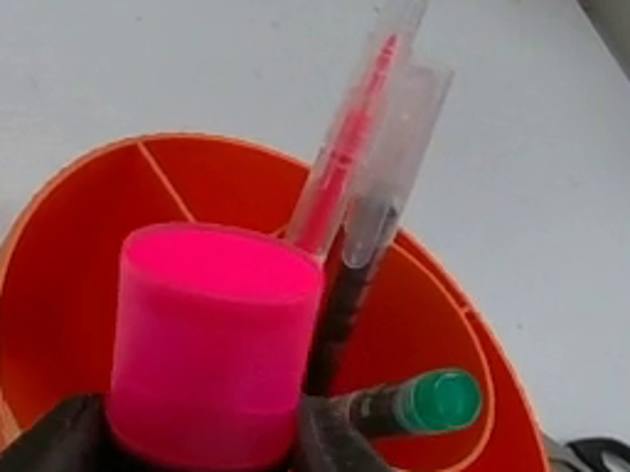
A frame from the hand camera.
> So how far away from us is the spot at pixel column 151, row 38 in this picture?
16.7 inches
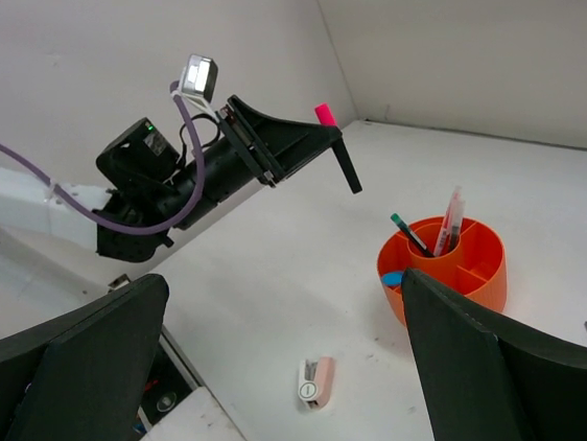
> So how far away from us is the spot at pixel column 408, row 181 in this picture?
31.8 inches
